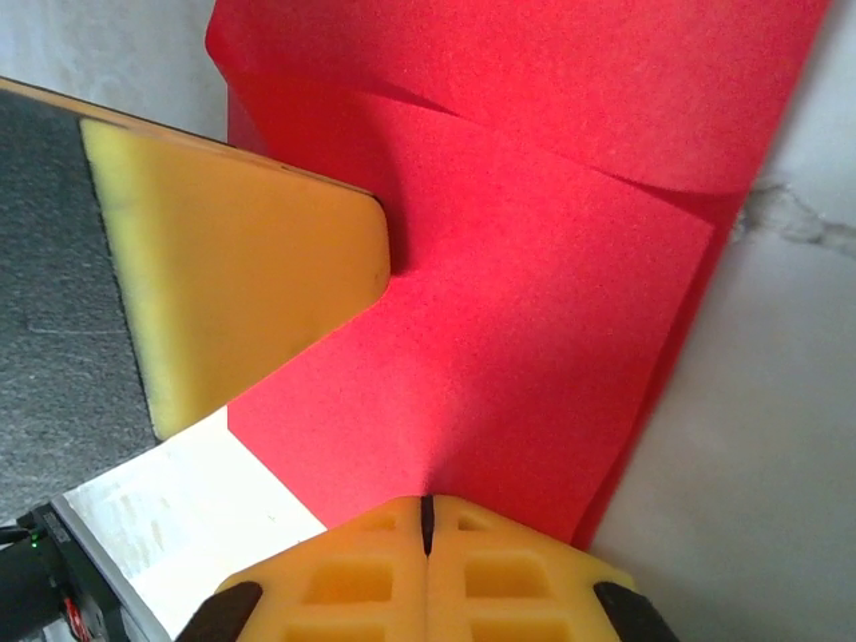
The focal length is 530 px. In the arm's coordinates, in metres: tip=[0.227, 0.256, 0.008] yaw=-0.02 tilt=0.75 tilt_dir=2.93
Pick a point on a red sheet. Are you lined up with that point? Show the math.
Red sheet: at (500, 380)
Going straight down, the gripper lands at: (438, 520)
Error right in the picture ~ 0.012 m
Error up in the picture ~ 0.031 m
Picture right, in the arm's axes = (cos(yaw), sin(yaw)) = (cos(-0.02), sin(-0.02)) = (1.000, -0.020)
Picture up, in the arm's axes = (-sin(yaw), cos(yaw)) = (0.020, 1.000)
Move = error right * picture right + error up * picture up = 0.012 * (1.000, -0.020) + 0.031 * (0.020, 1.000) = (0.013, 0.031) m
Target = tip + move = (0.227, 0.256) + (0.013, 0.031) = (0.240, 0.287) m
Length of the move = sqrt(0.013**2 + 0.031**2) = 0.034 m
Lined up (within 0.02 m)? 0.034 >= 0.02, so no
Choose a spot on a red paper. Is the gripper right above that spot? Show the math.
Red paper: at (658, 92)
Going straight down, the gripper lands at: (438, 520)
Error right in the picture ~ 0.031 m
Error up in the picture ~ 0.069 m
Picture right, in the arm's axes = (cos(yaw), sin(yaw)) = (cos(-0.02), sin(-0.02)) = (1.000, -0.020)
Picture up, in the arm's axes = (-sin(yaw), cos(yaw)) = (0.020, 1.000)
Move = error right * picture right + error up * picture up = 0.031 * (1.000, -0.020) + 0.069 * (0.020, 1.000) = (0.032, 0.068) m
Target = tip + move = (0.227, 0.256) + (0.032, 0.068) = (0.259, 0.324) m
Length of the move = sqrt(0.032**2 + 0.068**2) = 0.075 m
Lined up (within 0.02 m)? 0.075 >= 0.02, so no
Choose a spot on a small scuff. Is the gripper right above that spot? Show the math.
Small scuff: at (773, 210)
Going straight down, the gripper lands at: (438, 520)
Error right in the picture ~ 0.043 m
Error up in the picture ~ 0.057 m
Picture right, in the arm's axes = (cos(yaw), sin(yaw)) = (cos(-0.02), sin(-0.02)) = (1.000, -0.020)
Picture up, in the arm's axes = (-sin(yaw), cos(yaw)) = (0.020, 1.000)
Move = error right * picture right + error up * picture up = 0.043 * (1.000, -0.020) + 0.057 * (0.020, 1.000) = (0.044, 0.056) m
Target = tip + move = (0.227, 0.256) + (0.044, 0.056) = (0.271, 0.312) m
Length of the move = sqrt(0.044**2 + 0.056**2) = 0.071 m
Lined up (within 0.02 m)? 0.071 >= 0.02, so no
